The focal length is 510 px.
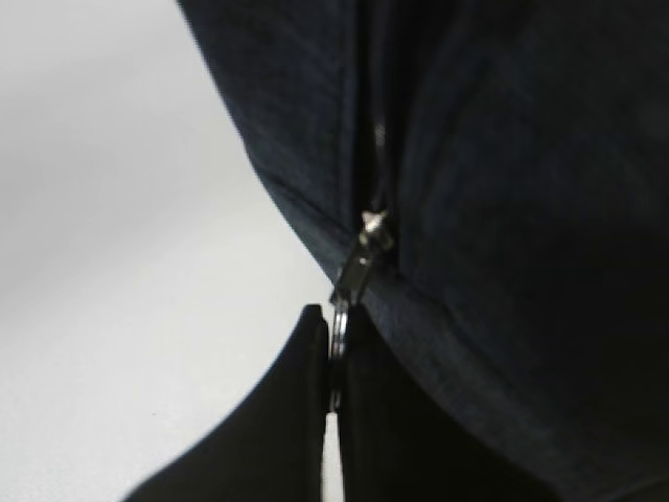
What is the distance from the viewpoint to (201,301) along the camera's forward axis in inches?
8.08

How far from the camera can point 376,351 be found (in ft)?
0.309

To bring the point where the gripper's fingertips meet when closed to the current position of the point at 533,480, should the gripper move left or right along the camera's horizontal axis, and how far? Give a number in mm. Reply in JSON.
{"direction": "right", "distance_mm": 24}

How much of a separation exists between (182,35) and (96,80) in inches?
2.09

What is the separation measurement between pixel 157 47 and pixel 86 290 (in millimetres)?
146

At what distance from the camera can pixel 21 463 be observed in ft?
0.611

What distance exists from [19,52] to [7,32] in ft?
0.088

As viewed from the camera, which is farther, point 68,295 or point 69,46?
point 69,46

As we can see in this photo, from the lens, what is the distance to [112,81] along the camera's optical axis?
0.282 metres

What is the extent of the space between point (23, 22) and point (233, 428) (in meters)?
0.353

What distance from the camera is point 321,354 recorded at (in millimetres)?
95

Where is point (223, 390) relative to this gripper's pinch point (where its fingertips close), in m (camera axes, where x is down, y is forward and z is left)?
(0.032, 0.065, 0.040)

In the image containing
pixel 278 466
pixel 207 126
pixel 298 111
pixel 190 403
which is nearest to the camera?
pixel 278 466

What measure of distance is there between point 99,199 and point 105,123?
0.048 metres

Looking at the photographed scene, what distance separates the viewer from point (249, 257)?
0.691 ft

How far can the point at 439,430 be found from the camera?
71mm

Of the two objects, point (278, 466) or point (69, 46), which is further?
point (69, 46)

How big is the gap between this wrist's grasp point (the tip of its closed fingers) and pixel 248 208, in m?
0.114

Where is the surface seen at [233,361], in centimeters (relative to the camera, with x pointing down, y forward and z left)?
(4.8, 19.1, 3.8)

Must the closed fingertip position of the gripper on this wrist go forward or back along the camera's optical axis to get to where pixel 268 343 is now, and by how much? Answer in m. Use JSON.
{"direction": "forward", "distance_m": 0.071}

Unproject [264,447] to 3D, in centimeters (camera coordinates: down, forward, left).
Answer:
(2.8, 6.6, 0.9)

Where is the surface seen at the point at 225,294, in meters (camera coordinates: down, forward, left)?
(0.025, 0.205, 0.045)

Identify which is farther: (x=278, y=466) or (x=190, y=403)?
(x=190, y=403)

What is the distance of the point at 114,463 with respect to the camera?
0.181 m

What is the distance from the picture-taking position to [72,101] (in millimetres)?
280

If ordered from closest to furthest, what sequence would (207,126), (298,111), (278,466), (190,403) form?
(278,466) → (298,111) → (190,403) → (207,126)
